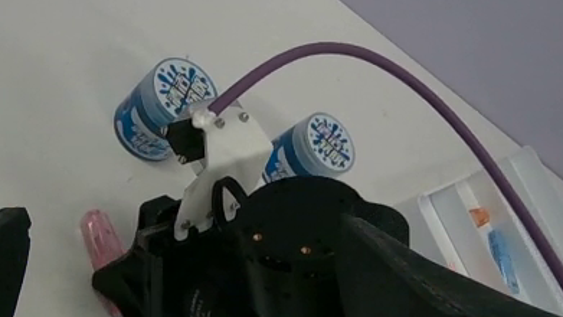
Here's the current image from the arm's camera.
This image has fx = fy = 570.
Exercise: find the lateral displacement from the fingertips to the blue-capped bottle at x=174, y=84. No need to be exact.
Left: 0.02 m
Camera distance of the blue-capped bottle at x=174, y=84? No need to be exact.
0.45 m
